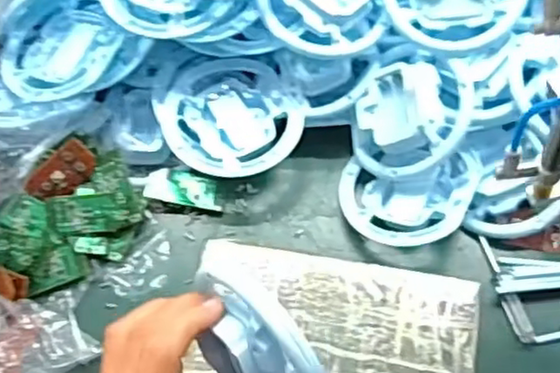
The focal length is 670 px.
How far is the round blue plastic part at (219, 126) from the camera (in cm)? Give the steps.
Edges: (154, 115), (304, 115)
Physical span ≈ 11.9 cm
Apparent span = 304 − 154 = 150 px
Distance = focal length × physical span / apparent span = 670 × 11.9 / 150 = 53.2 cm
